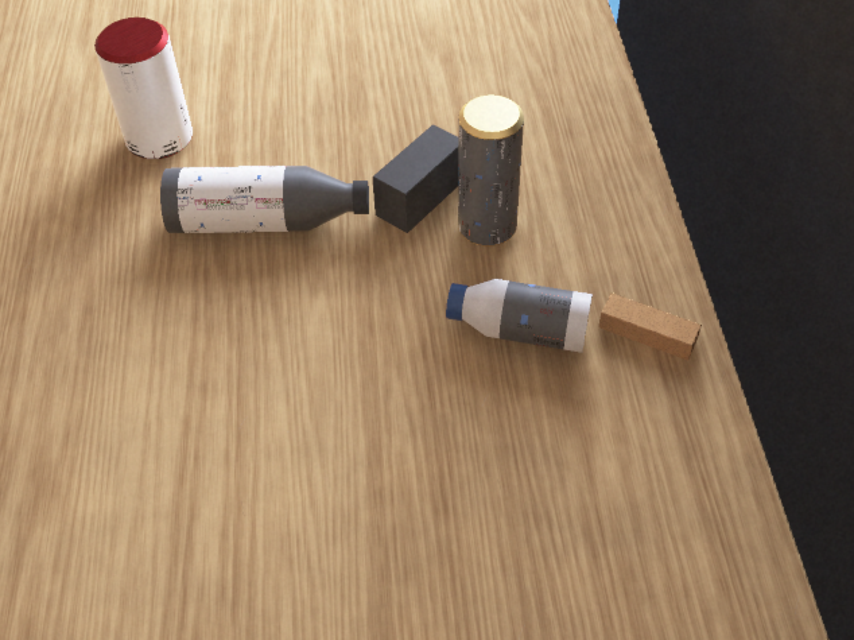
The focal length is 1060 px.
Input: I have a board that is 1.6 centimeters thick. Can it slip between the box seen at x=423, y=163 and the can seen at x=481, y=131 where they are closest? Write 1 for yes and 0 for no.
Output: 1
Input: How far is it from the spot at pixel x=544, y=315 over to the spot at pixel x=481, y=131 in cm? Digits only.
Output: 15.6
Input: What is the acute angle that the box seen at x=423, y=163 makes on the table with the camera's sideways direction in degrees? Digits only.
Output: 52
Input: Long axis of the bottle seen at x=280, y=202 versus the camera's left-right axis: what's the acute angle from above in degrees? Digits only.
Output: 0
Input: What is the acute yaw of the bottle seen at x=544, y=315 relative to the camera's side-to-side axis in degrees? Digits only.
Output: 13
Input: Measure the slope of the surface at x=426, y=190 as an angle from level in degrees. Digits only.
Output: 90
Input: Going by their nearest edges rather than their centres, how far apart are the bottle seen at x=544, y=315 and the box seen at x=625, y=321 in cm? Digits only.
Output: 0.9
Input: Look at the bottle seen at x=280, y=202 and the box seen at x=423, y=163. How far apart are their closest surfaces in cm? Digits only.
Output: 0.5
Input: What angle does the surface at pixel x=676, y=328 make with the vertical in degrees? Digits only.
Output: 90
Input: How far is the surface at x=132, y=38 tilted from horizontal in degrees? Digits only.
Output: 0
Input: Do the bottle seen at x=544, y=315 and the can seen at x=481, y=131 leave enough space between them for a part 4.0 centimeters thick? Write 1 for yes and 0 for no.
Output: 1
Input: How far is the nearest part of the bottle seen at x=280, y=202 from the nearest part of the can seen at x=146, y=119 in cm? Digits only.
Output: 6.0
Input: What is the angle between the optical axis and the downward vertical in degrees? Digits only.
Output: 39
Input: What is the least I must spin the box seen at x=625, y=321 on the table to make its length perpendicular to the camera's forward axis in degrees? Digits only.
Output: 27
